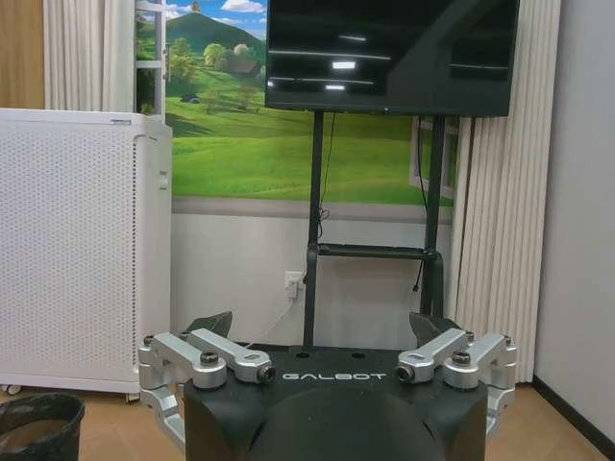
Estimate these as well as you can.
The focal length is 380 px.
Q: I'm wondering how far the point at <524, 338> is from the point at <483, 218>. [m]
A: 0.56
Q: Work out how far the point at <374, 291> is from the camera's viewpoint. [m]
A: 1.83
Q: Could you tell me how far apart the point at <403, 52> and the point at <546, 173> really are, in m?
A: 0.78
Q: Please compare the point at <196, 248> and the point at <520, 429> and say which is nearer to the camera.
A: point at <520, 429>
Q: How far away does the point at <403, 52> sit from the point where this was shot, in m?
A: 1.46
